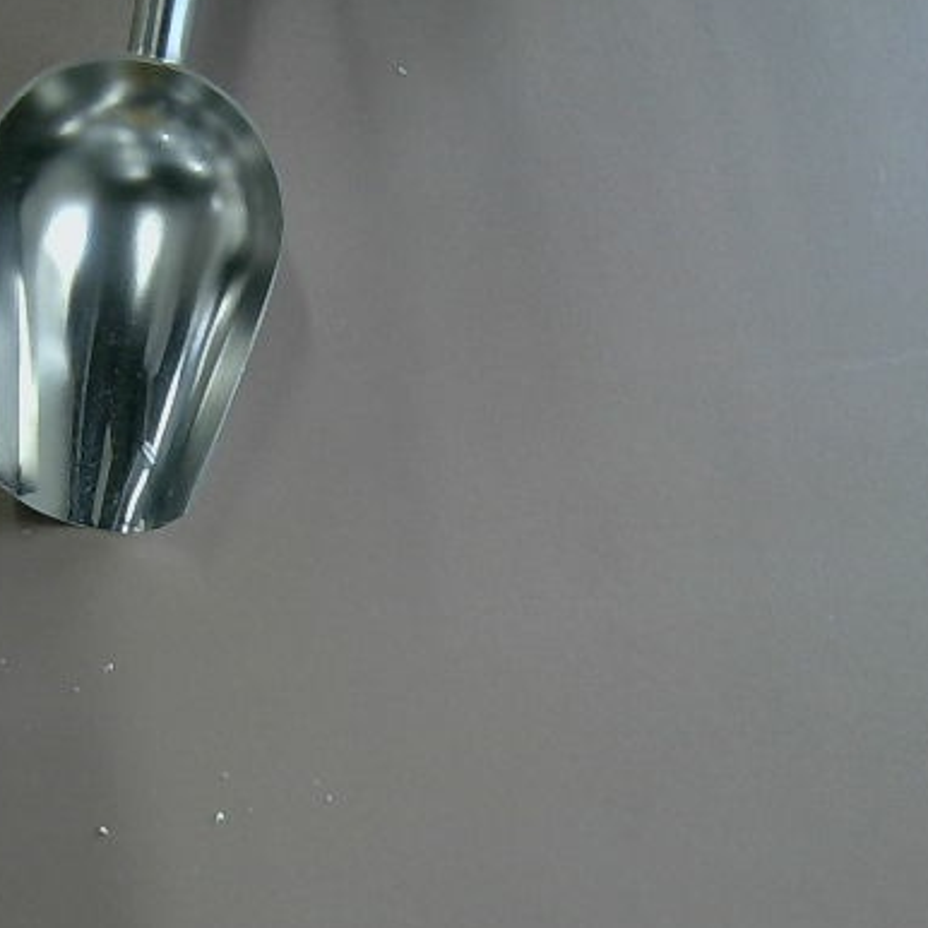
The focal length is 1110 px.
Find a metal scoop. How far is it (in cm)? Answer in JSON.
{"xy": [126, 219], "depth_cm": 35.5}
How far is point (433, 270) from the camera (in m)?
0.386
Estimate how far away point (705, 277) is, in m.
0.388
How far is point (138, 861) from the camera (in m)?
0.381
